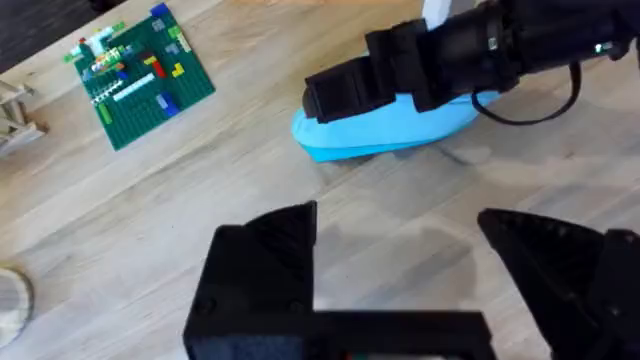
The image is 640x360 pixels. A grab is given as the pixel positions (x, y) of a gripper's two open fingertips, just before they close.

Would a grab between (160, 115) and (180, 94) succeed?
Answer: Yes

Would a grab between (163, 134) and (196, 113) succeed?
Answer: No

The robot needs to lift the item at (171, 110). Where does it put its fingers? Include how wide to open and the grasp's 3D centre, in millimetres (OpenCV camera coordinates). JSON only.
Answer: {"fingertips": [[158, 113], [182, 98]], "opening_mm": 39, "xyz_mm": [-202, -108, 501]}

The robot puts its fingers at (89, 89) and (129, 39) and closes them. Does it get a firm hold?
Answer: No

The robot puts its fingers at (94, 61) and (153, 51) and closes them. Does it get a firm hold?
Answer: No

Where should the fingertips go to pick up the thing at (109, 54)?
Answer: [[95, 80], [141, 36]]

